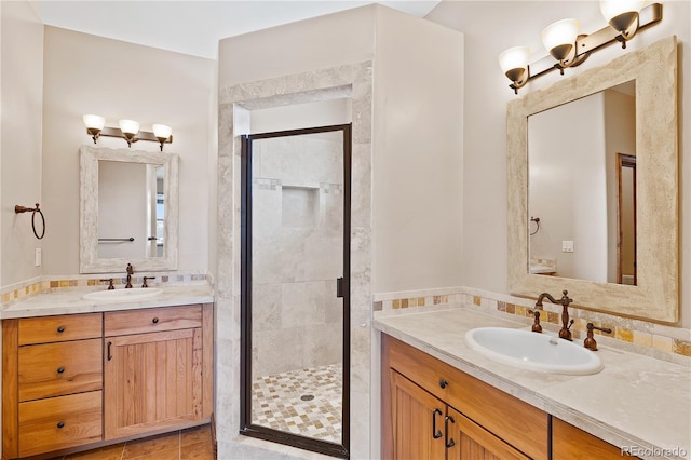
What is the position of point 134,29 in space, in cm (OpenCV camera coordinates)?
(-157, -149, 262)

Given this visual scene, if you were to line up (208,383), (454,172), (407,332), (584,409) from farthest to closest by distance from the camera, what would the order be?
1. (208,383)
2. (454,172)
3. (407,332)
4. (584,409)

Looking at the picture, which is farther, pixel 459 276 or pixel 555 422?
pixel 459 276

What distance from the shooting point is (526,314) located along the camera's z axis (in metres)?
1.74

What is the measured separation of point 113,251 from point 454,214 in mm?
2572

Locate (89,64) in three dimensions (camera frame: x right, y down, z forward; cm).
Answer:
(-198, -128, 271)

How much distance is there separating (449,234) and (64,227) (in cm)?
278

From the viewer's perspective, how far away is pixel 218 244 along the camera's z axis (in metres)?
2.14

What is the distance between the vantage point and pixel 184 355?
8.08ft

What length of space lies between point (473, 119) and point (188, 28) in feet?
7.04

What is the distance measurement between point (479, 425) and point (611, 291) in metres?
0.74

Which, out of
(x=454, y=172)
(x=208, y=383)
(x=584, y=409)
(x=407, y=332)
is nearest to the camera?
(x=584, y=409)

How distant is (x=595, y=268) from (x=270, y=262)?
5.94 feet

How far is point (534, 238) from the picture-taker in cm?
172

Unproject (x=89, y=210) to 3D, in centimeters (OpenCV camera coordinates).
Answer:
(-195, -15, 267)

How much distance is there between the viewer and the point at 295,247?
7.98 ft

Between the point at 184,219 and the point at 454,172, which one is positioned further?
the point at 184,219

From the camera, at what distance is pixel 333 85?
6.23ft

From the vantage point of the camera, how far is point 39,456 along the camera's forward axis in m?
2.14

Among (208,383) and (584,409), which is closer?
(584,409)

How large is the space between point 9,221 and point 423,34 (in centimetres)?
270

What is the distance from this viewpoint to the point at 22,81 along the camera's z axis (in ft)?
7.41

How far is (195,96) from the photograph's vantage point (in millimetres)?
3023
